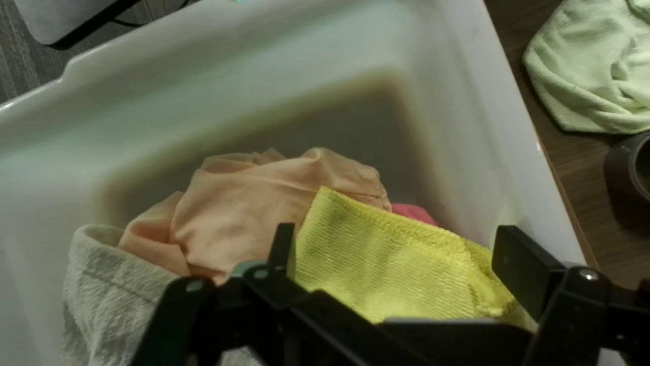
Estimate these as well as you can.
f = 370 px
shallower of the spot at pixel column 624, row 273 and the spot at pixel column 163, row 135: spot at pixel column 163, row 135
depth of the spot at pixel column 140, row 57 (centimeters): 15.7
line length the spot at pixel column 140, row 57 to the spot at pixel column 408, row 149 (centimeters): 15.4
camera depth of the spot at pixel column 408, row 149 (centimeters): 23.4
